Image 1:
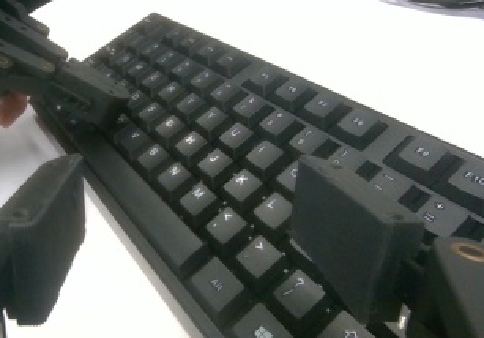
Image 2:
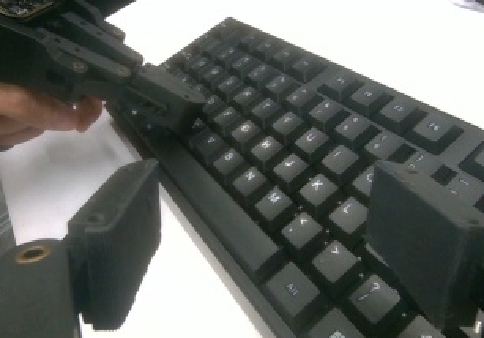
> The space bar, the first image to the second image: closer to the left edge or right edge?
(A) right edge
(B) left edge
(A)
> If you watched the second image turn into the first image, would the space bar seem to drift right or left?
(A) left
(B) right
(A)
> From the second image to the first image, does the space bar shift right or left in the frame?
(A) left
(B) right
(A)
